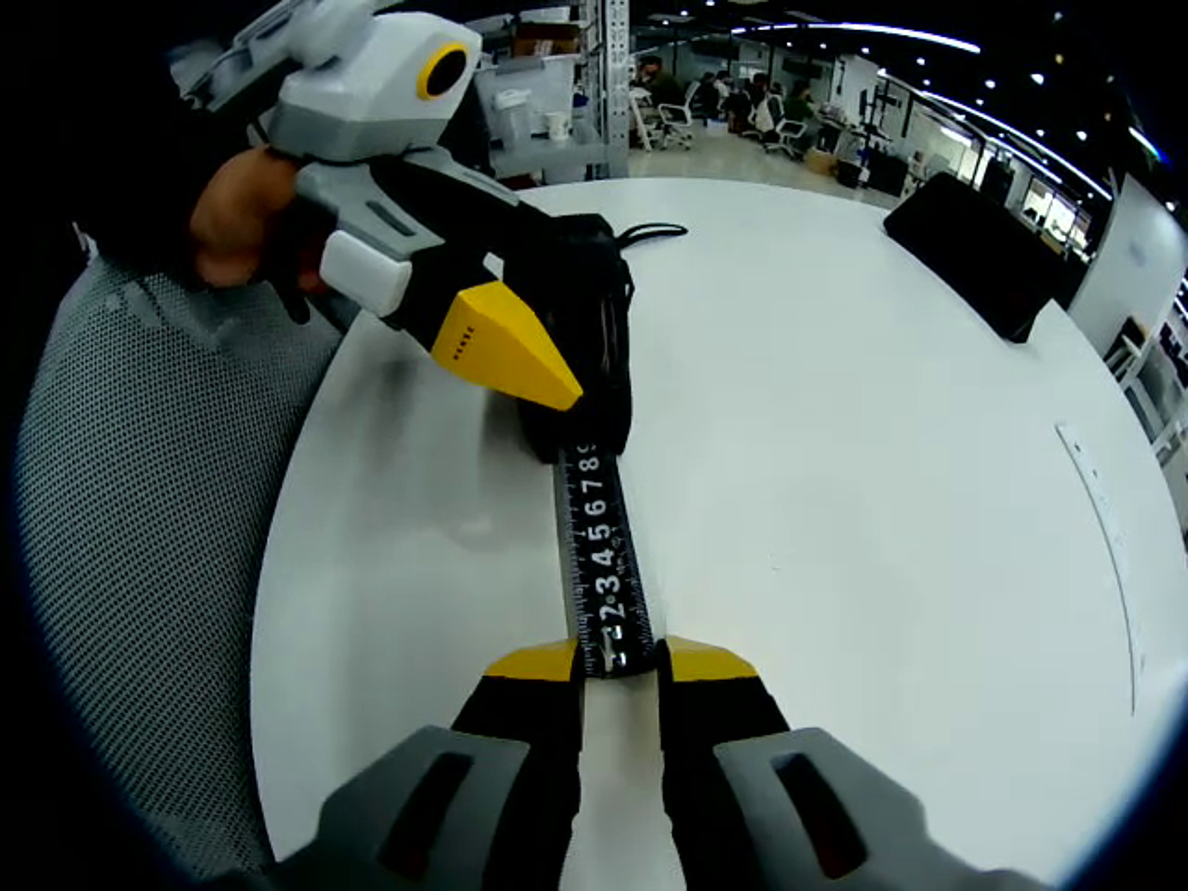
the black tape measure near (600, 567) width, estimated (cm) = 2.5
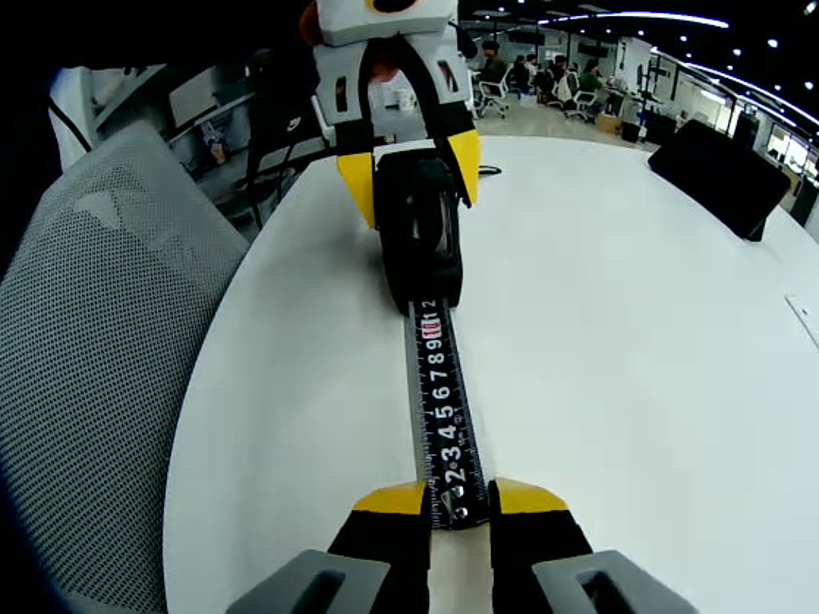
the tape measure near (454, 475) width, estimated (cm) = 2.1
